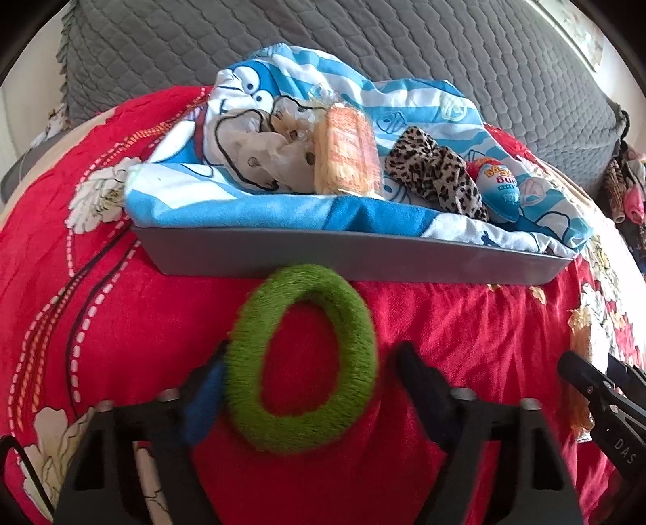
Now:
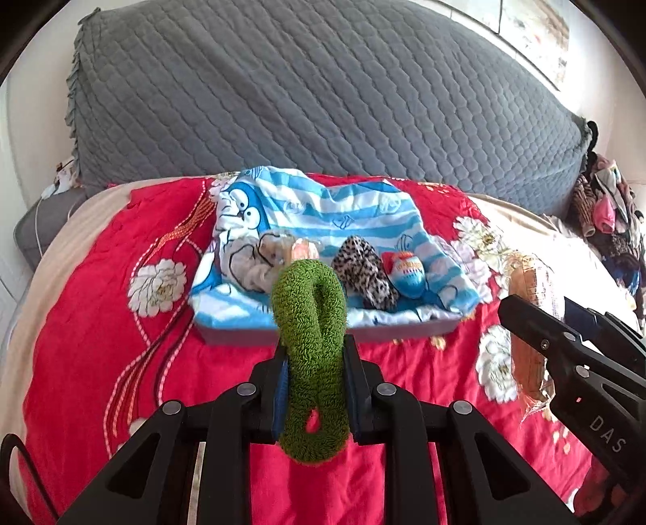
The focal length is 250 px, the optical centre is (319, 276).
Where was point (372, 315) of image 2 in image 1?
[479, 226]
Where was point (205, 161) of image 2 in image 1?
[209, 76]
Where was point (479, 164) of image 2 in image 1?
[523, 117]
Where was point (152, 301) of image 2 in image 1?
[96, 210]
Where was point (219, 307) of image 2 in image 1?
[175, 182]
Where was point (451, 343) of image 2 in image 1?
[553, 299]
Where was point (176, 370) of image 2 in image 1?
[102, 321]
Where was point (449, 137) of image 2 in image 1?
[494, 81]
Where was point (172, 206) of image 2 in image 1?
[158, 110]
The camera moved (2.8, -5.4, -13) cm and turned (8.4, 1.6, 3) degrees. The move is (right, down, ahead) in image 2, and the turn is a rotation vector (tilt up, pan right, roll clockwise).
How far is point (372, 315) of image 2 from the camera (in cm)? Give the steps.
In image 1: (479, 226)
Lens distortion: too large to triangulate
Depth by eye ≈ 24.8 cm
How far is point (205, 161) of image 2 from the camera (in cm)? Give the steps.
In image 1: (209, 76)
Lens distortion: too large to triangulate
Depth by eye ≈ 52.5 cm
